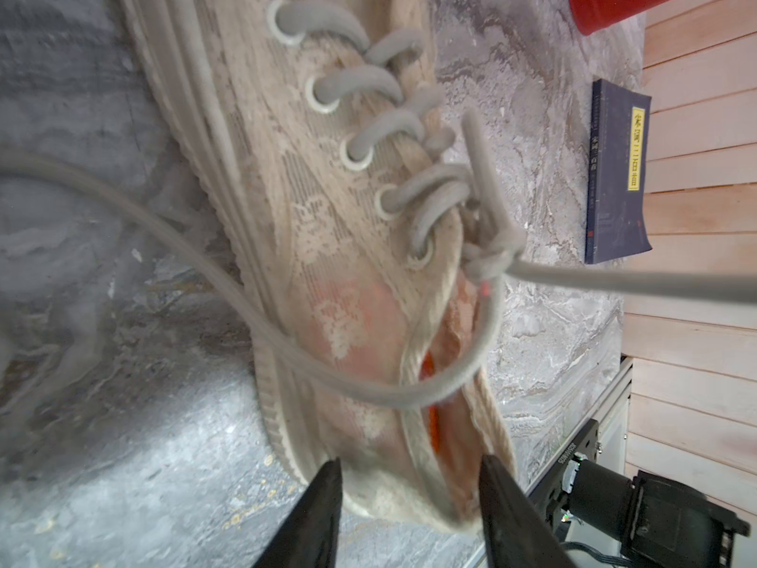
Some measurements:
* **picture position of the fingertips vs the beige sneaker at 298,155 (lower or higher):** Lower.
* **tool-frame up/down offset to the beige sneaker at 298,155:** Up: 80 millimetres.
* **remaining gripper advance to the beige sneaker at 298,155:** 24 millimetres.
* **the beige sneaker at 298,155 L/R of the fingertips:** Left.
